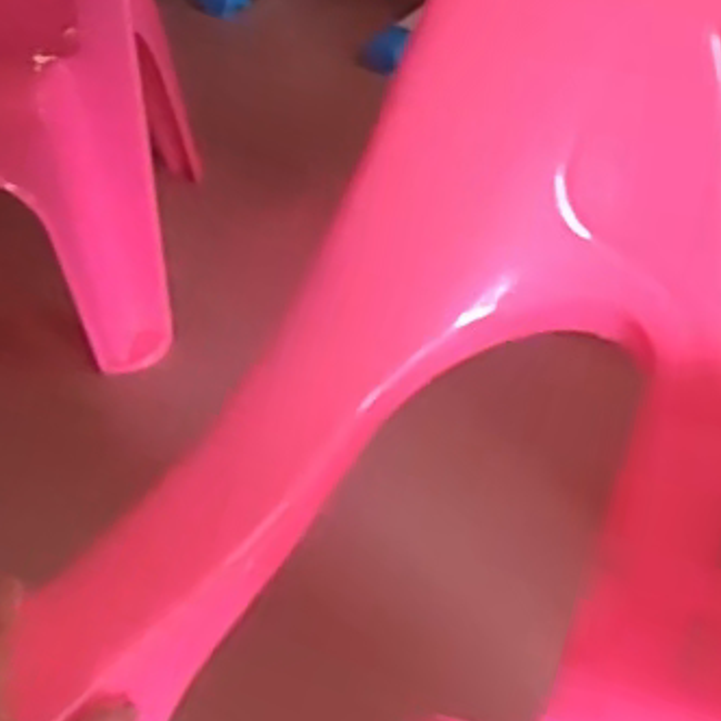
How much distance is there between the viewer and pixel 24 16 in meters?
1.556

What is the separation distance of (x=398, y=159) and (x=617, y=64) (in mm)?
89

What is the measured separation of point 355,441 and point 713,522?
0.153 meters

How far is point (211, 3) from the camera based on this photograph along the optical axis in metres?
1.676

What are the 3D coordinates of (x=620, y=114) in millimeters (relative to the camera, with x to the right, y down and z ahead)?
(97, -93, 459)

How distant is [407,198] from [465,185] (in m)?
0.023

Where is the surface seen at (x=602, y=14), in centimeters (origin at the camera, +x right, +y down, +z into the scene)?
(8.9, -12.7, 44.2)

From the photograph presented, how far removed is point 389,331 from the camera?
1.550ft

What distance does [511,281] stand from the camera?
1.571 ft

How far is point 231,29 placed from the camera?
1657mm

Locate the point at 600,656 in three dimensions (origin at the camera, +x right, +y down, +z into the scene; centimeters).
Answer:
(10.4, 12.8, 56.7)

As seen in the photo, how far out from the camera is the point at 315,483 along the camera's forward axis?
46.3 cm

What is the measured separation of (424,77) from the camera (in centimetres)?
45.5

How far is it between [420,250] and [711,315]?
0.379 ft

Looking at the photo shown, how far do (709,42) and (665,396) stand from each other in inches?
5.56

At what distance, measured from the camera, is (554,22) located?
1.456 feet

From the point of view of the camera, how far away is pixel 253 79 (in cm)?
158.4
